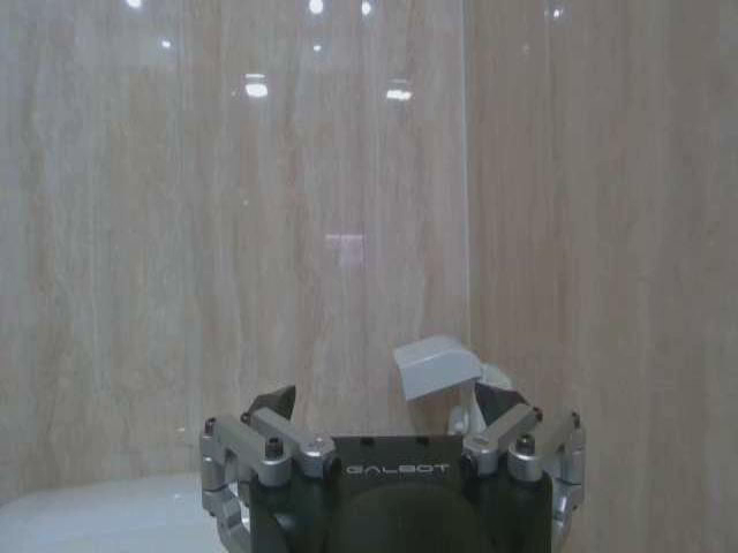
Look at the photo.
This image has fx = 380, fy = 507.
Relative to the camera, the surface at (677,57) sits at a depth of 277mm.
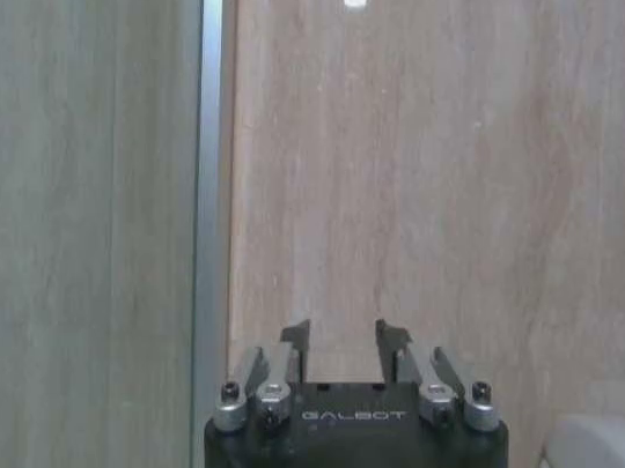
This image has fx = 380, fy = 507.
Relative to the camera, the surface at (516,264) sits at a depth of 419mm.
